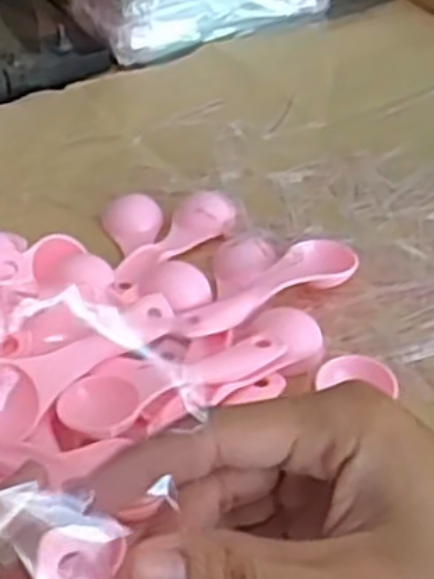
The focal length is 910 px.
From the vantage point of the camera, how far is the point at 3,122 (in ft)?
2.02

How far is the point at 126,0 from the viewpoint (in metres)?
0.70

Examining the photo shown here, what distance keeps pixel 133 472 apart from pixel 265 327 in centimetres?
21.5

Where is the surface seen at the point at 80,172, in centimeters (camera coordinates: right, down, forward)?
(-8.7, -7.4, 57.8)

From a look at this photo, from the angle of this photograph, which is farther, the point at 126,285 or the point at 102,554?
the point at 126,285

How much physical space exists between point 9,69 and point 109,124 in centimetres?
10.0

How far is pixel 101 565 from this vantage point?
0.755ft

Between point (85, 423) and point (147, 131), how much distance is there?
0.28 m

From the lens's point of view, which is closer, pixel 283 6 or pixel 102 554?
pixel 102 554

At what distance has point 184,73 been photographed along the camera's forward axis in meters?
0.69

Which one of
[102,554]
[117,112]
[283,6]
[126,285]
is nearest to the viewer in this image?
[102,554]

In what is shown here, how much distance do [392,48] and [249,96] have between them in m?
0.14

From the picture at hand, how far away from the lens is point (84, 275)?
459 millimetres

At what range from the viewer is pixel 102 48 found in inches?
27.68

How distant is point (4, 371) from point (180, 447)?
16.0 cm

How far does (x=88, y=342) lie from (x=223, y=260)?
11.2 centimetres

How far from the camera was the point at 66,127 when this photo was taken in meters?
0.61

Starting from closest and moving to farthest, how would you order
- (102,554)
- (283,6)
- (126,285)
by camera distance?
(102,554) → (126,285) → (283,6)

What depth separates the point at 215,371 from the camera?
1.386 feet

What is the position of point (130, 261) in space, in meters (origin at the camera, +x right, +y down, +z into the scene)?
(-0.046, -0.014, 0.477)

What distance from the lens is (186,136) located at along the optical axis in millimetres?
611

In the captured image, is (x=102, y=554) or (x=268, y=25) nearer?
(x=102, y=554)

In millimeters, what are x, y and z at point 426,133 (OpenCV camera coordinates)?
(136, -101, 613)
